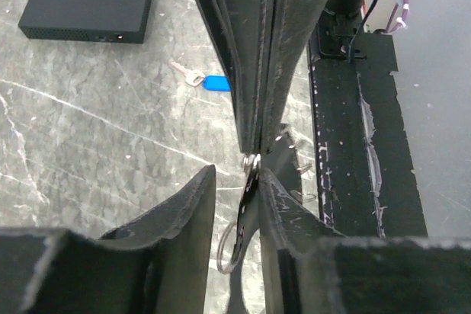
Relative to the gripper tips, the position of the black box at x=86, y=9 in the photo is higher.
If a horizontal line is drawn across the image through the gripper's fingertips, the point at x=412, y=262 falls below it.
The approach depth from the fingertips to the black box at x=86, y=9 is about 33.1 cm.
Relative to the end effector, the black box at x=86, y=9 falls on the left.
